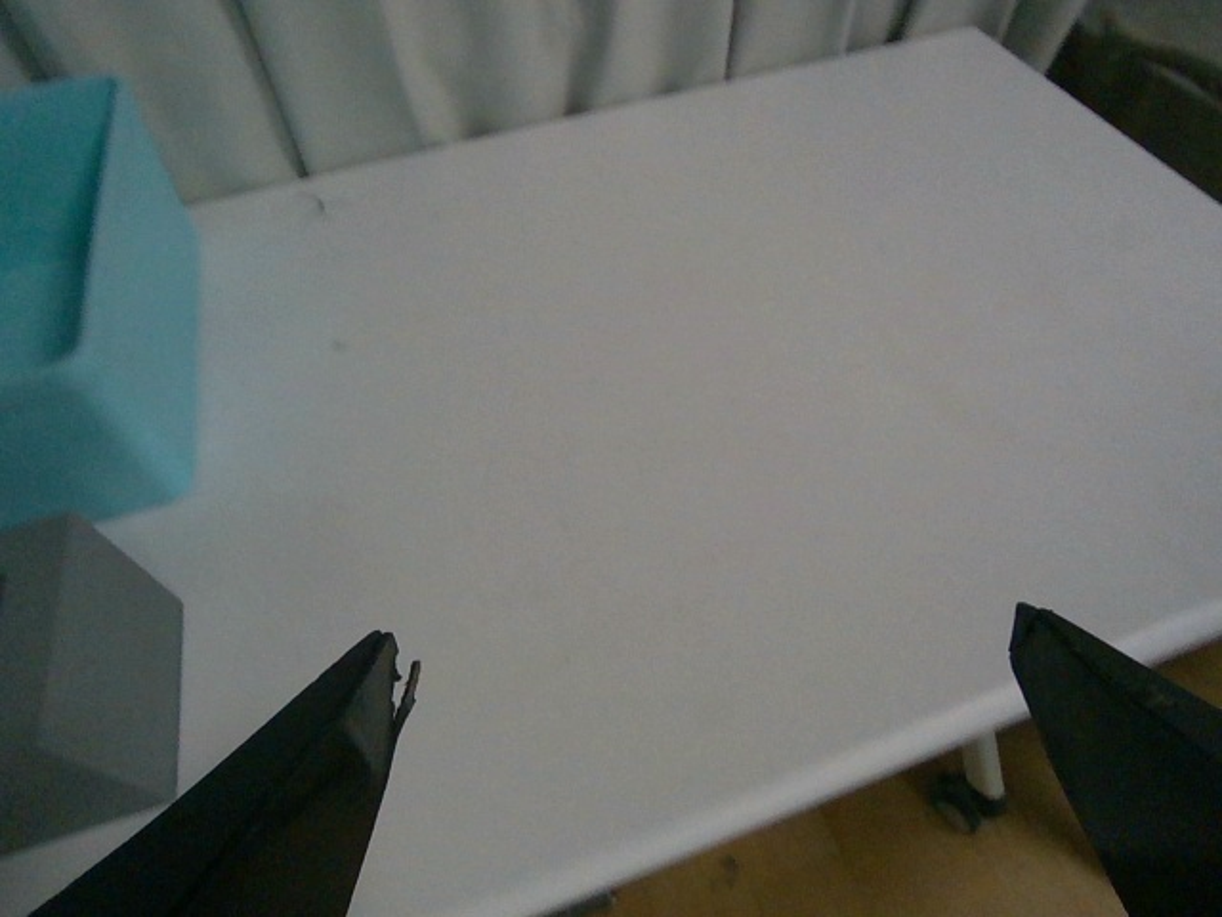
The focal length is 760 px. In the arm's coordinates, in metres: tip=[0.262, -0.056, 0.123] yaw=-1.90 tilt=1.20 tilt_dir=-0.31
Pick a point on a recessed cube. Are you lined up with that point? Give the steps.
Recessed cube: pixel (90, 629)
Going straight down, the gripper lands at: (666, 914)
Offset right in the image ≈ -0.204 m
Offset up in the image ≈ 0.077 m
Image right, in the arm's axes = (cos(yaw), sin(yaw)) = (cos(-1.90), sin(-1.90)) = (-0.323, -0.946)
Image up, in the arm's axes = (-sin(yaw), cos(yaw)) = (0.946, -0.323)
Move = offset right × image right + offset up × image up = -0.204 × (-0.323, -0.946) + 0.077 × (0.946, -0.323) = (0.139, 0.168) m
Target = tip + move = (0.262, -0.056) + (0.139, 0.168) = (0.401, 0.112) m
Distance to move = √(0.139² + 0.168²) = 0.218 m
Lined up (within 0.02 m)? 0.218 ≥ 0.02, so no
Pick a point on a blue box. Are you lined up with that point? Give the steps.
Blue box: pixel (100, 249)
Going straight down, the gripper lands at: (666, 914)
Offset right in the image ≈ -0.240 m
Offset up in the image ≈ 0.235 m
Image right, in the arm's axes = (cos(yaw), sin(yaw)) = (cos(-1.90), sin(-1.90)) = (-0.323, -0.946)
Image up, in the arm's axes = (-sin(yaw), cos(yaw)) = (0.946, -0.323)
Move = offset right × image right + offset up × image up = -0.240 × (-0.323, -0.946) + 0.235 × (0.946, -0.323) = (0.300, 0.151) m
Target = tip + move = (0.262, -0.056) + (0.300, 0.151) = (0.562, 0.095) m
Distance to move = √(0.300² + 0.151²) = 0.336 m
Lined up (within 0.02 m)? 0.336 ≥ 0.02, so no
